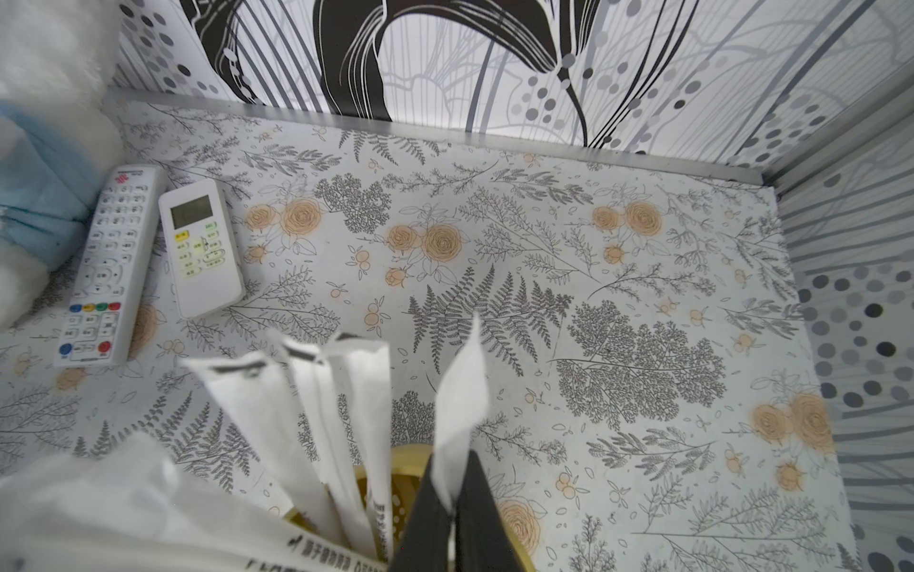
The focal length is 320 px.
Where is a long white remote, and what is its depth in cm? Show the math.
Position in the image: (96, 328)
Endpoints: (89, 364), (134, 165)
Span in the image = √((134 − 89)² + (364 − 165)²) = 204 px
Real span ≈ 17.7 cm
Depth = focal length × real span ÷ span in the image = 320 × 17.7 ÷ 204 = 27.8 cm
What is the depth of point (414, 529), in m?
0.064
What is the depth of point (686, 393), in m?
0.284
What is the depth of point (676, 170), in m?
0.378
